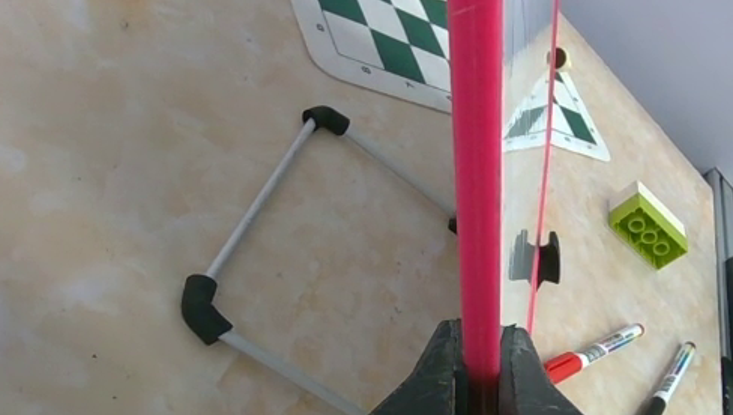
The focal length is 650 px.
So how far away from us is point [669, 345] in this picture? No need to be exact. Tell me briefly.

The camera is 18 inches from point [669, 345].

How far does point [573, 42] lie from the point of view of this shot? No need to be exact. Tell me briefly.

I'd estimate 28 inches.

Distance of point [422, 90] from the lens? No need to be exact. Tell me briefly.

The camera is 17 inches from point [422, 90].

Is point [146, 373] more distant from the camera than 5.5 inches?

Yes

